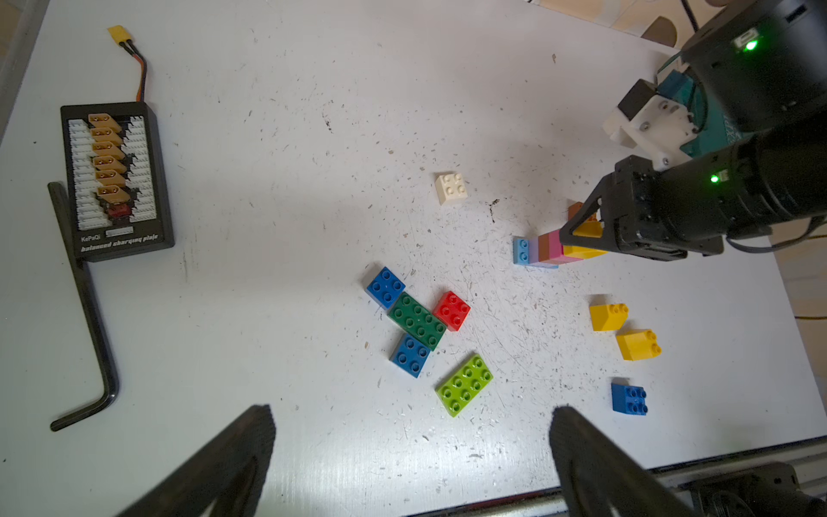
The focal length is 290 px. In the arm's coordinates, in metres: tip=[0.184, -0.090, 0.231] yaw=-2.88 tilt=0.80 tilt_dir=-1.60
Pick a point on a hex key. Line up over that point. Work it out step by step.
Hex key: pixel (82, 275)
Going straight down, the gripper lands at: (352, 371)
Error right in the picture ≈ -0.245 m
Error up in the picture ≈ 0.082 m
Picture right, in the arm's axes = (cos(yaw), sin(yaw)) = (cos(-2.88), sin(-2.88)) = (-0.966, -0.259)
Picture up, in the arm's axes = (-sin(yaw), cos(yaw)) = (0.259, -0.966)
Move = error right × picture right + error up × picture up = -0.245 × (-0.966, -0.259) + 0.082 × (0.259, -0.966) = (0.258, -0.016) m
Goal = tip + move = (0.184, -0.090) + (0.258, -0.016) = (0.442, -0.106) m
Distance to move = √(0.258² + (-0.016)²) = 0.258 m
Lined up before moving (within 0.02 m)? 0.258 ≥ 0.02, so no
